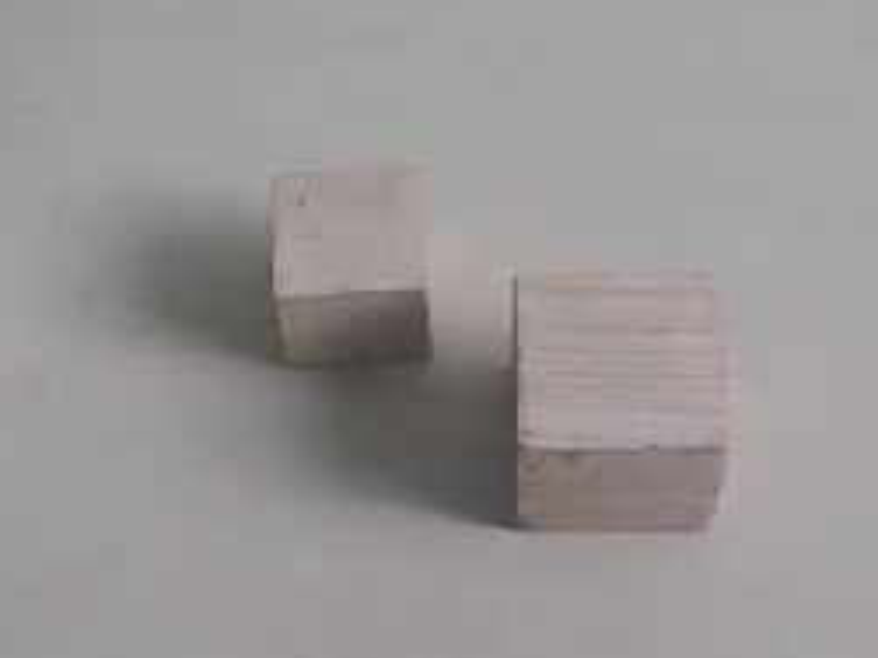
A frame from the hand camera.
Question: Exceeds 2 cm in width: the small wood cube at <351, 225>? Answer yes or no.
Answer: yes

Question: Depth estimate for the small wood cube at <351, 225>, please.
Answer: 45.1 cm

